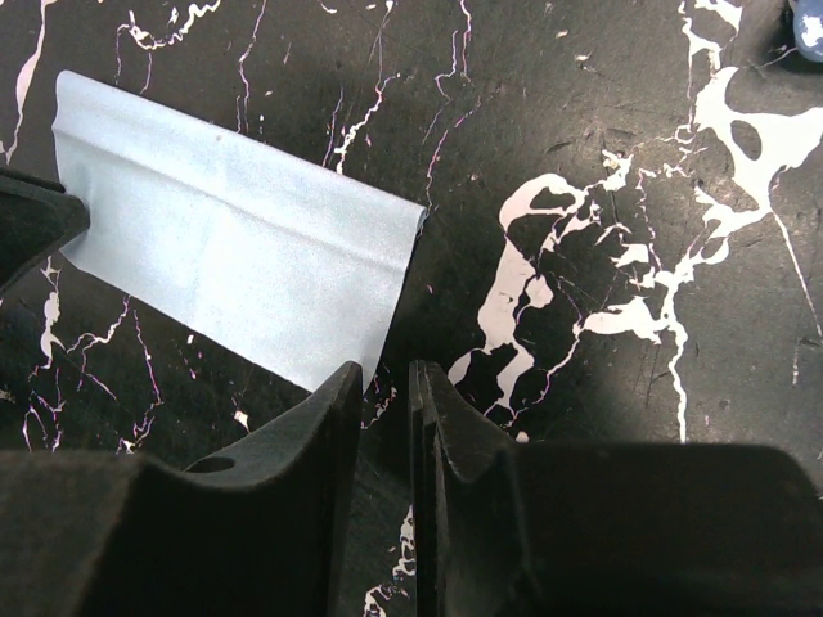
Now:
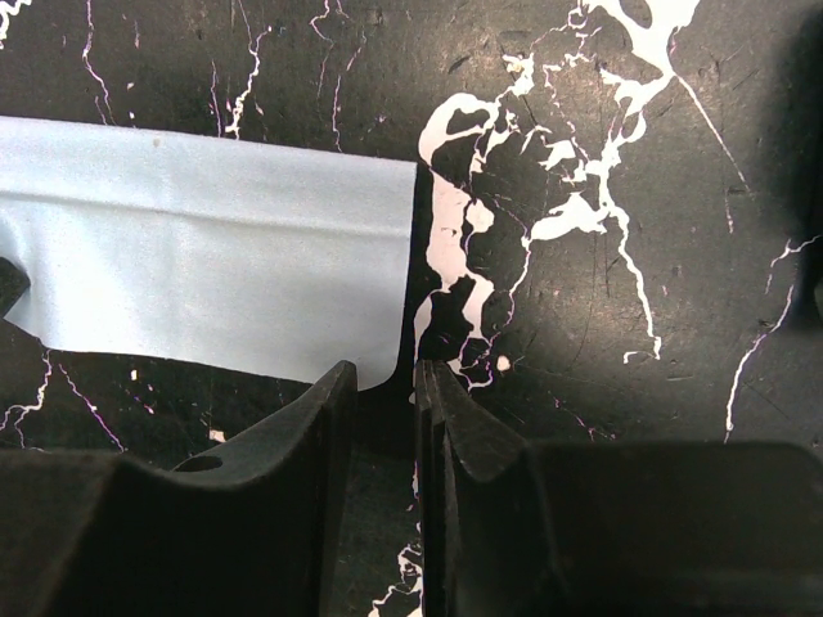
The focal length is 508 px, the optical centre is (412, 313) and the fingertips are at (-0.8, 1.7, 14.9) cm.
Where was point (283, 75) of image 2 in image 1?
[398, 116]
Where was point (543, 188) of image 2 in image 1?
[608, 283]
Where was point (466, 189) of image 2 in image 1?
[533, 263]
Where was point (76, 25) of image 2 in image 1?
[243, 34]
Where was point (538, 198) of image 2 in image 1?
[600, 291]
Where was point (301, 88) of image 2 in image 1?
[410, 131]
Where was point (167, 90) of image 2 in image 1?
[297, 105]
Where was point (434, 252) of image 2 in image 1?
[486, 313]
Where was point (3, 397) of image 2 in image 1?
[82, 323]
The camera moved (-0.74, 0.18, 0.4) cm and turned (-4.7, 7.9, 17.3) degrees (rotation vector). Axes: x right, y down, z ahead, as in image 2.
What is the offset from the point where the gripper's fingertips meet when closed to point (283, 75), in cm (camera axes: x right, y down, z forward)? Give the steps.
Match in image 1: (398, 116)
Lens distortion: small
Without the rotation = (398, 116) rotated by (4.7, -7.9, -17.3) degrees = (258, 87)
Shift in x = 258 - 283 = -25 px
Pixels from centre = 258 - 412 = -154 px
Depth = (focal length * move right - pixels from centre * move ahead) / shift = (508 * (-0.74) - (-154) * 0.4) / (-25) = (-375.92 - (-61.6)) / (-25) = -314.32 / (-25) = 12.6 cm
Right of the camera = (x - centre x) * depth / focal length = (283 - 412) * 12.6 / 508 = -3.2 cm
Down from the camera = (y - centre y) * depth / focal length = (75 - 313) * 12.6 / 508 = -5.9 cm
Offset = (right, down, depth) - fingertips = (-3.2, -5.9, 12.6) - (-0.8, 1.7, 14.9) = (-2.4, -7.6, -2.3) cm
Is that point where the fingertips would close? no
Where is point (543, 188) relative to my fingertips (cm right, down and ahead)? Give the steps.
Match in image 1: (608, 283)
Lens distortion: small
Without the rotation = (608, 283) rotated by (4.7, -7.9, -17.3) degrees = (511, 198)
Shift in x = 511 - 543 = -32 px
Pixels from centre = 511 - 412 = 99 px
Depth = (focal length * move right - pixels from centre * move ahead) / shift = (508 * (-0.74) - 99 * 0.4) / (-32) = (-375.92 - 39.6) / (-32) = -415.52 / (-32) = 13.0 cm
Right of the camera = (x - centre x) * depth / focal length = (543 - 412) * 13.0 / 508 = 3.4 cm
Down from the camera = (y - centre y) * depth / focal length = (188 - 313) * 13.0 / 508 = -3.2 cm
Offset = (right, down, depth) - fingertips = (3.4, -3.2, 13.0) - (-0.8, 1.7, 14.9) = (4.2, -4.9, -1.9) cm
Is that point where the fingertips would close? no
